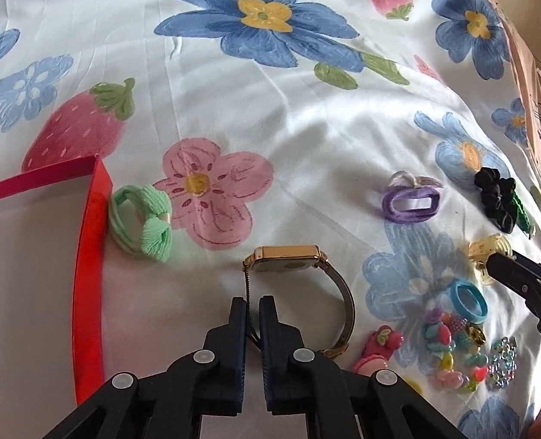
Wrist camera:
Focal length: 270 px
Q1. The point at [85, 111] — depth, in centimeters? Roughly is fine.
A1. 17 cm

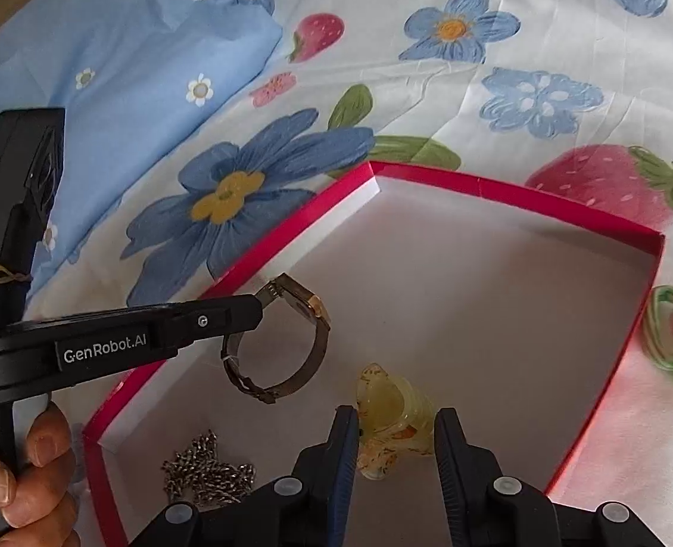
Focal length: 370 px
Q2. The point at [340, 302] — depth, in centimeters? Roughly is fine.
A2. 21 cm

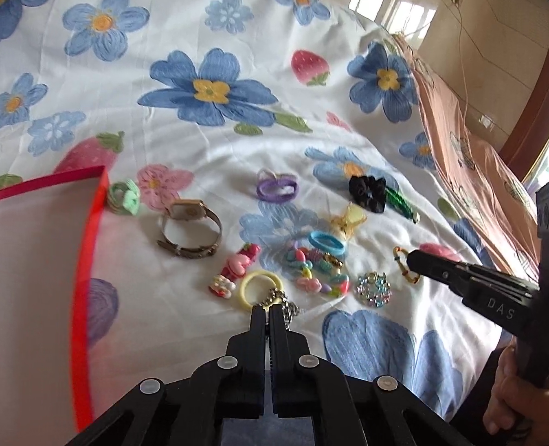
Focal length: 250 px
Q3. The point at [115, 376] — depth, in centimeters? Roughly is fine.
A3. 12 cm

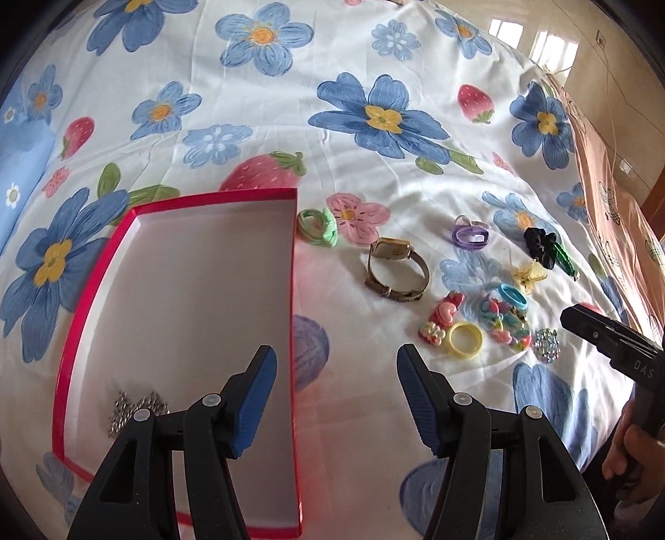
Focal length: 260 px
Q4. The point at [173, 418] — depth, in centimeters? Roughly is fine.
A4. 7 cm

